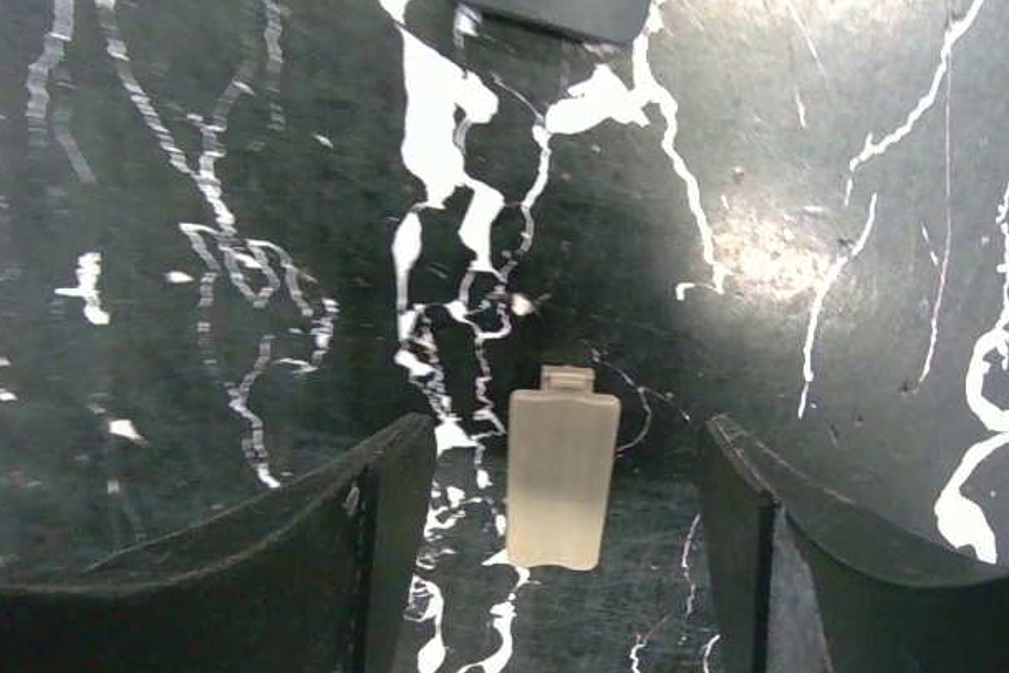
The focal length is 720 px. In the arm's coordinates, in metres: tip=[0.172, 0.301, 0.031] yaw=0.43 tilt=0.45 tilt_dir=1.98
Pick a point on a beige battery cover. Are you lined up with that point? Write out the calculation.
Beige battery cover: pixel (560, 415)
Going straight down, the gripper lands at: (562, 405)
Offset right in the picture ≈ -0.001 m
Offset up in the picture ≈ -0.002 m
Picture right, in the arm's axes = (cos(yaw), sin(yaw)) = (cos(0.43), sin(0.43)) = (0.909, 0.417)
Picture up, in the arm's axes = (-sin(yaw), cos(yaw)) = (-0.417, 0.909)
Move = offset right · picture right + offset up · picture up = -0.001 · (0.909, 0.417) + (-0.002) · (-0.417, 0.909) = (0.000, -0.002) m
Goal = tip + move = (0.172, 0.301) + (0.000, -0.002) = (0.172, 0.299) m
Distance to move = √(0.000² + (-0.002)²) = 0.002 m
Lined up (within 0.02 m)? 0.002 < 0.02, so yes
